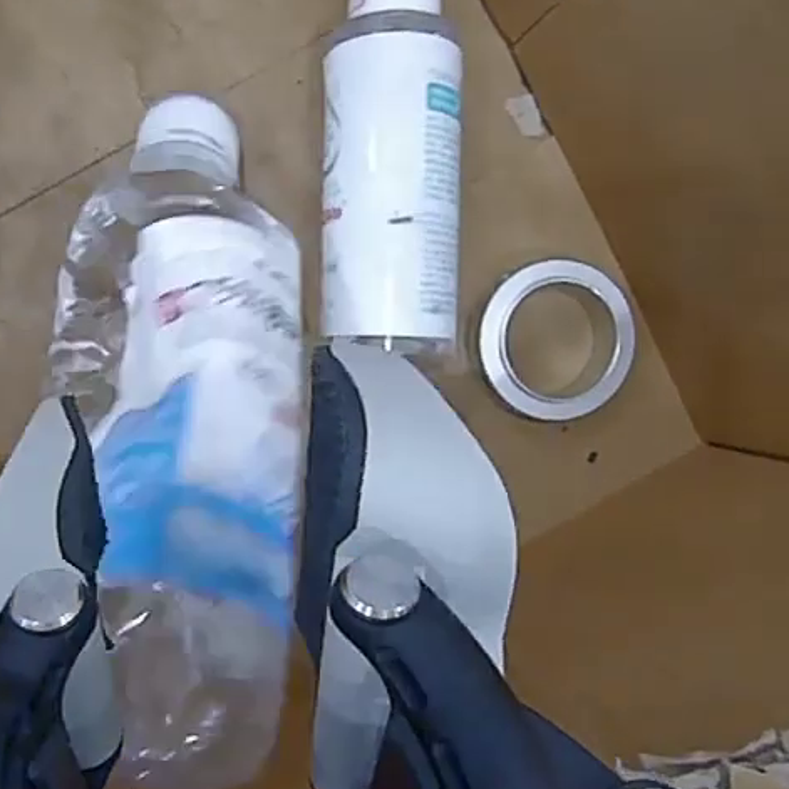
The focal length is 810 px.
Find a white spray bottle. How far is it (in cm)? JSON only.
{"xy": [391, 196], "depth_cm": 22.0}
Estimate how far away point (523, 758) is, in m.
0.07
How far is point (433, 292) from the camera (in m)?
0.22
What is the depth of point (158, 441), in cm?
16.0
